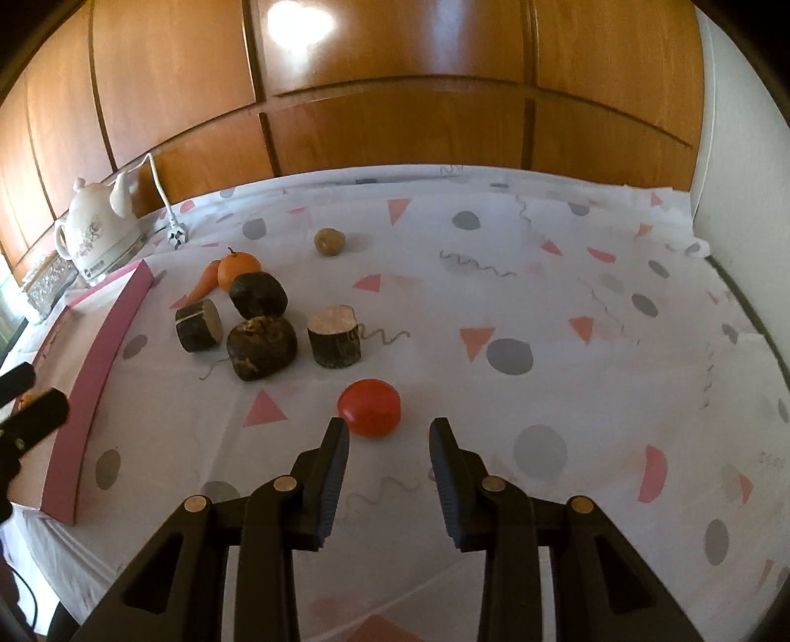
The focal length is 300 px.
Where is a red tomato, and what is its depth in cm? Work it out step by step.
Location: (369, 404)
Opposite edges: (337, 408), (400, 408)
Size in pixels = 400 - 337 = 63 px
Real size ≈ 3.0 cm
Distance = focal length * real size / size in pixels = 300 * 3.0 / 63 = 14.3 cm
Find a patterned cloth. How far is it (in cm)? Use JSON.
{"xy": [563, 317], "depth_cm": 19.6}
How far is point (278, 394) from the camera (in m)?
0.17
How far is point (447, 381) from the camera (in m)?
0.17
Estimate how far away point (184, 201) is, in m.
0.40
